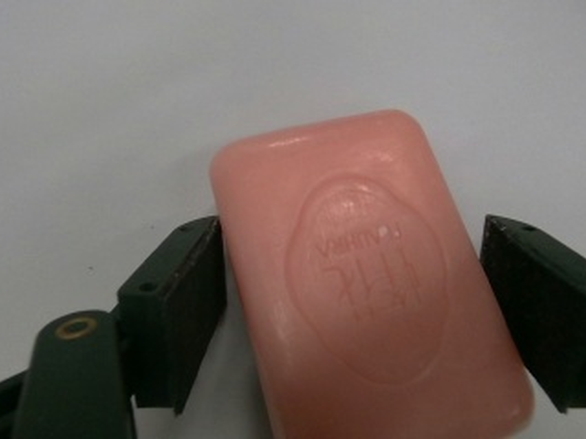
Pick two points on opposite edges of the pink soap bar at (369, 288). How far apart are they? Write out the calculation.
Real span: about 4.7 cm
Edges: (247, 318), (476, 262)
Span in pixels = sqrt((476 - 247)^2 + (318 - 262)^2) = 236 px
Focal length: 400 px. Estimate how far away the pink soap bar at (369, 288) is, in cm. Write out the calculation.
Distance = focal length * real span / span in pixels = 400 * 4.7 / 236 = 8.0 cm
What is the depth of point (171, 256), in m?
0.073
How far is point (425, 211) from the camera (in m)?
0.088
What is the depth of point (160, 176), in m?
0.114
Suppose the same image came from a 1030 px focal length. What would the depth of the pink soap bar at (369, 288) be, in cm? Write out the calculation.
Distance = focal length * real span / span in pixels = 1030 * 4.7 / 236 = 20.5 cm
